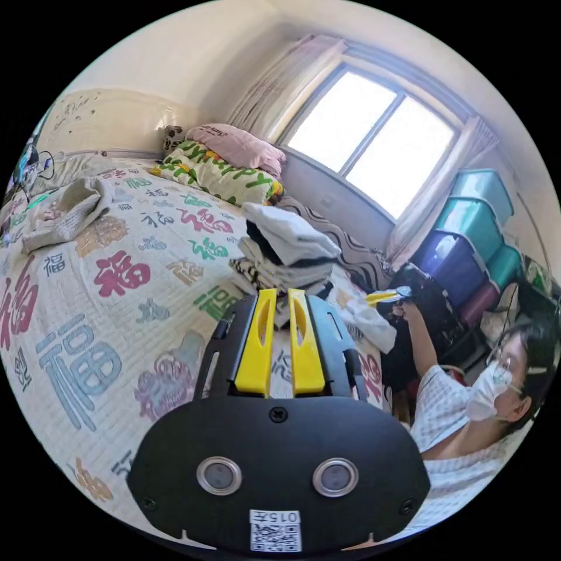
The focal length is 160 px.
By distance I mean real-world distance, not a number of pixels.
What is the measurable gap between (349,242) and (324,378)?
1.100 meters

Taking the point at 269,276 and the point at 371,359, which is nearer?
the point at 269,276

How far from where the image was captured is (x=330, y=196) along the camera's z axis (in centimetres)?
119.7

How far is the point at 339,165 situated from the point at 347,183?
0.282 m

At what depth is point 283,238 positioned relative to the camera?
0.281 meters

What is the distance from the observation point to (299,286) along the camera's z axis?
36.4 centimetres

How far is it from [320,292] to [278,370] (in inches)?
11.41

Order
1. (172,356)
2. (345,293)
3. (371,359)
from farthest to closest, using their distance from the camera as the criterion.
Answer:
(345,293), (371,359), (172,356)

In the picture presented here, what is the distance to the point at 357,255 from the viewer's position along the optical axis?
1019 mm

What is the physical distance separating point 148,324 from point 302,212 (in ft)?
3.498

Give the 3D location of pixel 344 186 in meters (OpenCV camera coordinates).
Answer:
(0.502, -0.818, 1.143)

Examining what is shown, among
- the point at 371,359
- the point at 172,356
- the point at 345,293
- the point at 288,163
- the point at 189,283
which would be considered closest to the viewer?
the point at 172,356

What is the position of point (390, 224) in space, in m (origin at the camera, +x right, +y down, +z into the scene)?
(0.889, -0.510, 1.137)

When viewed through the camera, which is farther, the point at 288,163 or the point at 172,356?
the point at 288,163

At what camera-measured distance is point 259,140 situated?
2.887ft

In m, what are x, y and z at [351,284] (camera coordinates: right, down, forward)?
(0.386, -0.007, 0.879)

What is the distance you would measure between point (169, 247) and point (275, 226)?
0.274 meters

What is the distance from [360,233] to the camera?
1226 mm

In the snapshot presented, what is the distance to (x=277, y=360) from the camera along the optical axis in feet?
0.947

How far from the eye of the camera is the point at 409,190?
107.7 centimetres

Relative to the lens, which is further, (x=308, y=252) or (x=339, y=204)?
(x=339, y=204)

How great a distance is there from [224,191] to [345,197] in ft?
3.077

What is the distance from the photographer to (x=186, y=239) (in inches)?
15.64
